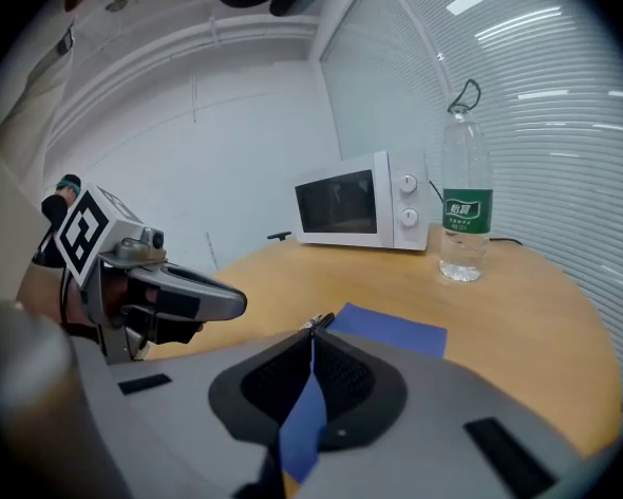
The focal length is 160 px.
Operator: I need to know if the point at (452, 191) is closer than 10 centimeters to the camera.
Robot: no
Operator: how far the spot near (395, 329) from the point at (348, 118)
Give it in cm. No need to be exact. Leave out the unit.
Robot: 155
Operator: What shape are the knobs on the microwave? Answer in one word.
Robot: Round
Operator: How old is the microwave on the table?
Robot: The photo doesn't show how old the microwave is.
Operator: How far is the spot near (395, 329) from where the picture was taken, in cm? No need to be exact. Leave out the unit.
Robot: 18
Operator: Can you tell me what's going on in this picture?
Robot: A gripper is held over a wooden table with a white microwave, a clear bottle with a green label and a flat blue item on it, while another gripper with a black-and-white marker cube is seen on the left.
